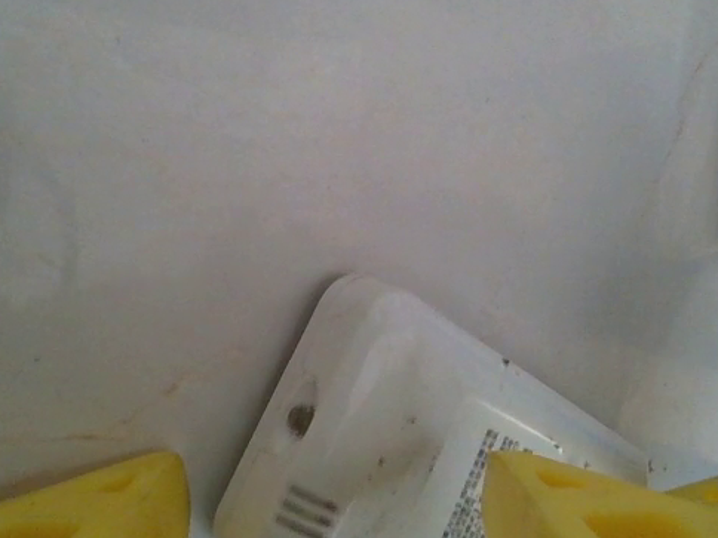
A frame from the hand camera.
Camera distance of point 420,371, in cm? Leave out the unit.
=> 10.1
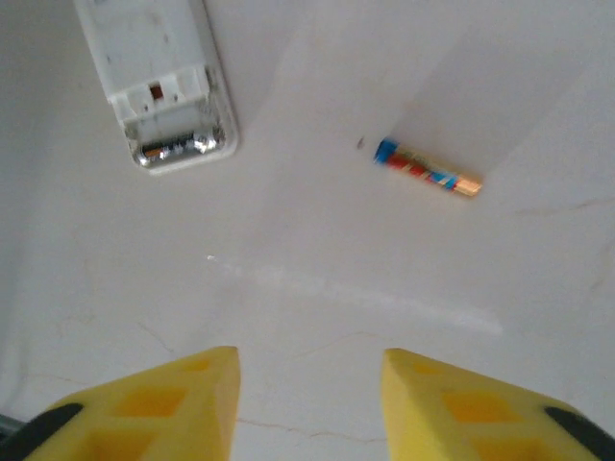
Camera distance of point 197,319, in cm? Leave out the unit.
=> 20.8
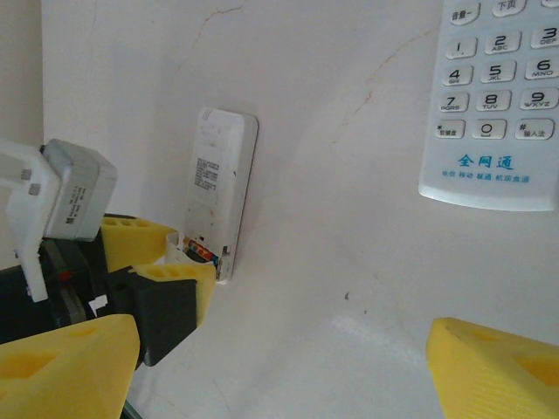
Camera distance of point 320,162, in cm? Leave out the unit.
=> 20.6
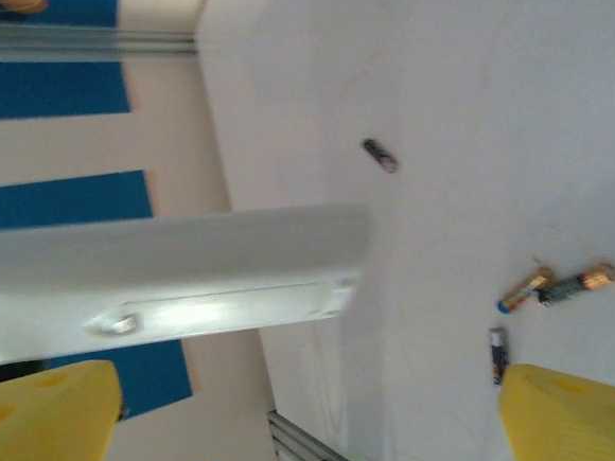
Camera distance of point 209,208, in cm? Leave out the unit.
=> 78.6
